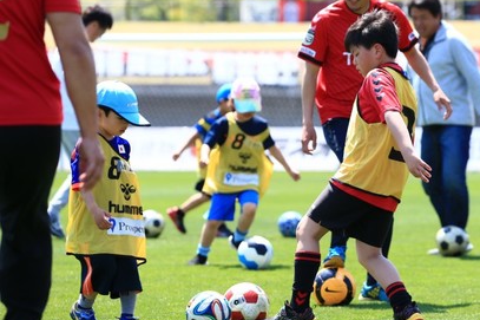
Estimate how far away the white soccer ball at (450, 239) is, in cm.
2011.0
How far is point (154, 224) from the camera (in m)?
24.00
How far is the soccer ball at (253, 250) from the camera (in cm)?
1841.3
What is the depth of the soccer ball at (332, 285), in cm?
1444.1
